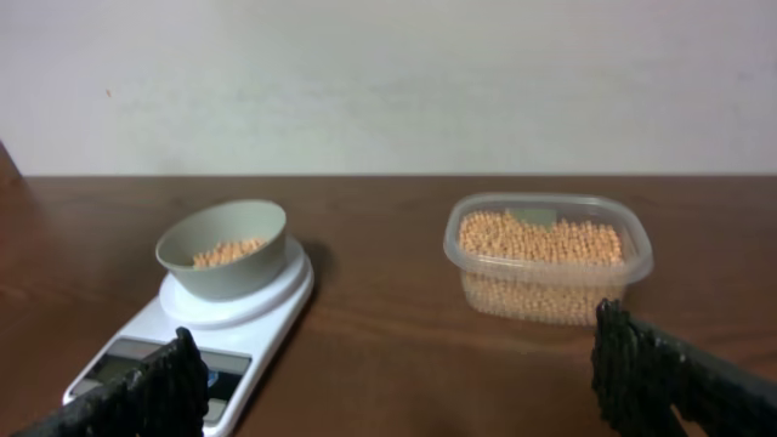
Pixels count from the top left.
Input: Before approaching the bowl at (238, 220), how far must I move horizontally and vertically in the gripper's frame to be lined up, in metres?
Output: The alignment correction needed for the bowl at (238, 220) in the gripper frame is 0.161 m to the left and 0.110 m down.
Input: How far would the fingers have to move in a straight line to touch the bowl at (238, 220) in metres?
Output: 0.369 m, roughly.
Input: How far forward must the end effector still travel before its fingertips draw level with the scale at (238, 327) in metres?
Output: Around 0.202 m to go.
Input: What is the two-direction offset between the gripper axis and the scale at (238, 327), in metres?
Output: You'd move 0.130 m to the left and 0.161 m down.
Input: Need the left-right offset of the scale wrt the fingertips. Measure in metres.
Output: Best guess: 0.130 m to the left.
